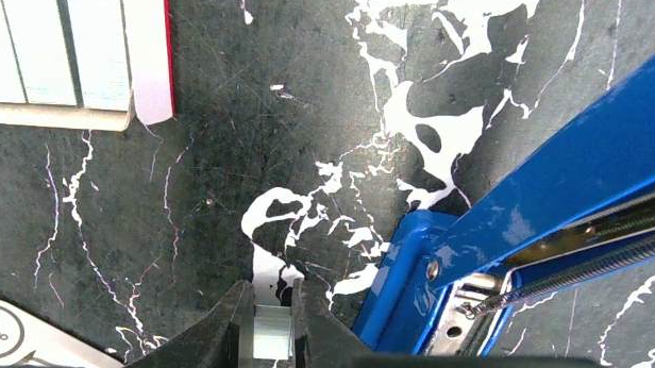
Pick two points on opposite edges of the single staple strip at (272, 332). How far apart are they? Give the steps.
Actual size ≈ 1.9 cm
Opposite edges: (272, 307), (272, 360)
Size in pixels = 360 - 307 = 53 px
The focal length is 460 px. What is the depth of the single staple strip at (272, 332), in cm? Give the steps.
Distance = focal length × actual size / size in pixels = 460 × 1.9 / 53 = 16.5 cm
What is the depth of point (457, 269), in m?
0.108
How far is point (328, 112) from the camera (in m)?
0.122
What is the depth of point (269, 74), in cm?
11.7
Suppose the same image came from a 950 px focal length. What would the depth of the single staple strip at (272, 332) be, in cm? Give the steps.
Distance = focal length × actual size / size in pixels = 950 × 1.9 / 53 = 34.1 cm
